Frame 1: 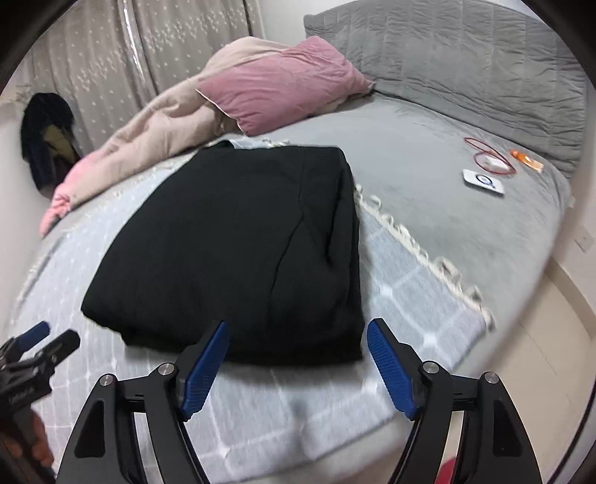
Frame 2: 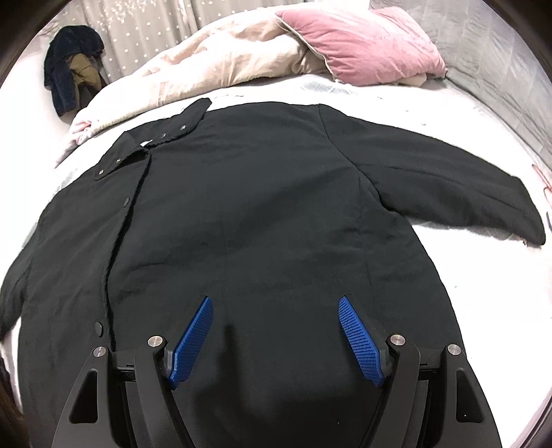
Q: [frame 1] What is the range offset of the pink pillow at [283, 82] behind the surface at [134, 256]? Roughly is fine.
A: Roughly 472 mm.
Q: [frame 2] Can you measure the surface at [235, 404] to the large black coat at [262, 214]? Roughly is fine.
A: About 155 mm.
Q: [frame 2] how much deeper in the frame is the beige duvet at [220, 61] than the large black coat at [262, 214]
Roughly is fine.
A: The beige duvet at [220, 61] sits 229 mm further back.
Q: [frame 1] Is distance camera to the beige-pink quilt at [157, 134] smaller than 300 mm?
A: no
